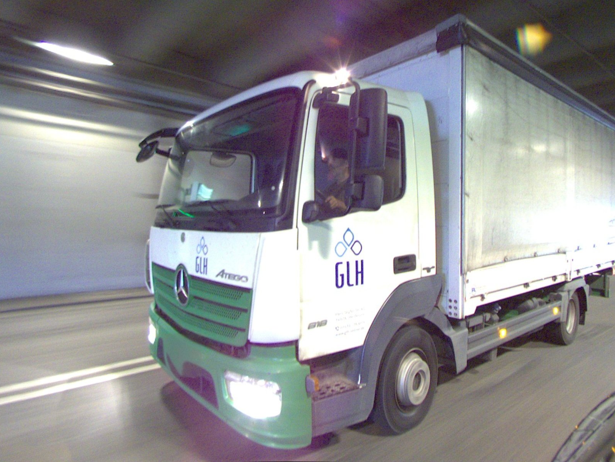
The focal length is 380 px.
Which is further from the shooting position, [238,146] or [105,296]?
[105,296]

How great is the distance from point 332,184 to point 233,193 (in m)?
1.05

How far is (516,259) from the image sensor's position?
12.1ft

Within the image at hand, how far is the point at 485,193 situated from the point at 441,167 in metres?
0.46

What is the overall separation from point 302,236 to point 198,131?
6.84 feet

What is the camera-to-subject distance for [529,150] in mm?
3805

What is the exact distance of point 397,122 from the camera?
2.21 metres

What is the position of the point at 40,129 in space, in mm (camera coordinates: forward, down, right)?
(7431, -1954, -5355)

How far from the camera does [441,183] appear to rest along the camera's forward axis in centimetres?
310

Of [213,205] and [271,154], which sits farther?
[271,154]

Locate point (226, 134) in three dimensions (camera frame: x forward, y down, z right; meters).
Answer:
(3.51, -0.86, -0.75)

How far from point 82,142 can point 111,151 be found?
22.7 inches

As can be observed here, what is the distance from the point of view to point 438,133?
3.40m

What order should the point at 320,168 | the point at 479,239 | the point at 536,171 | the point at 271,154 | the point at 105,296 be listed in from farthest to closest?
the point at 105,296, the point at 271,154, the point at 536,171, the point at 479,239, the point at 320,168

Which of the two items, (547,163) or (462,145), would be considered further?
(547,163)

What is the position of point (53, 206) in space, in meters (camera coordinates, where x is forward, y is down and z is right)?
(7.56, -0.48, -5.17)

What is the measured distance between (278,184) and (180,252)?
142 centimetres

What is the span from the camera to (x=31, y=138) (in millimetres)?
7319

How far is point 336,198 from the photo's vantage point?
2.57 metres

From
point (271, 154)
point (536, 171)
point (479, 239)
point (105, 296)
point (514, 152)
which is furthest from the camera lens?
point (105, 296)

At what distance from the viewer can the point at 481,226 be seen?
3186 mm

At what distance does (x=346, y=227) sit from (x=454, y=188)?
1.42 m

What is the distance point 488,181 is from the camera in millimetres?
3258
